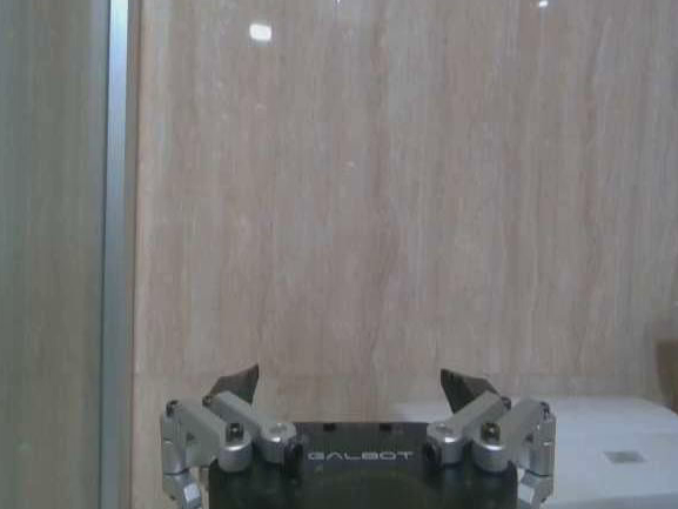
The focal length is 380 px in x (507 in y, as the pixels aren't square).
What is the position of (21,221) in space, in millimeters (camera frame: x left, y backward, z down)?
(421, -503, -33)

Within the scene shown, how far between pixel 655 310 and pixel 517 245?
320 mm

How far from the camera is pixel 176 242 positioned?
0.58 m

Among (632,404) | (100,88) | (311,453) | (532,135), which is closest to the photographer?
(311,453)

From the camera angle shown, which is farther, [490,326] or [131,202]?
[490,326]

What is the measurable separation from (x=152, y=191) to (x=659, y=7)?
950 mm

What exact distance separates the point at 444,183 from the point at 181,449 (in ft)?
1.91

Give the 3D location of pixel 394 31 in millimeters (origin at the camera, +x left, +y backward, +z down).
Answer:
(-92, -633, -277)

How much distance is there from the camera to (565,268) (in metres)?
0.71

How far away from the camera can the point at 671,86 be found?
2.431ft

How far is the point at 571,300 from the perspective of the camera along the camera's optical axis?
71.3 cm

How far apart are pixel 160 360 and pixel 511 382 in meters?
0.60

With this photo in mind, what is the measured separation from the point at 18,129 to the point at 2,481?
34.8 cm

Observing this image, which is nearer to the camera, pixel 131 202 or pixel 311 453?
pixel 311 453

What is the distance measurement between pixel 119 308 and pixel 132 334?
0.05 m

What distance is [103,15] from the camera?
1.733 feet

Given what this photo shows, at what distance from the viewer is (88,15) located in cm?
52.3

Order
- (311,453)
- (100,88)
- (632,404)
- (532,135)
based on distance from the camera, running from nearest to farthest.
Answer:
(311,453), (100,88), (632,404), (532,135)

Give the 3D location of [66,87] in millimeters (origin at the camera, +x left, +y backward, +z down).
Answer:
(371, -517, -170)

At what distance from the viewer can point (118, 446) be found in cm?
54.7

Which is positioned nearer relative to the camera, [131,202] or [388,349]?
[131,202]

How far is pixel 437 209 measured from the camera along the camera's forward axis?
0.66 metres

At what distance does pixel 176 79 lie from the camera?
57.7cm
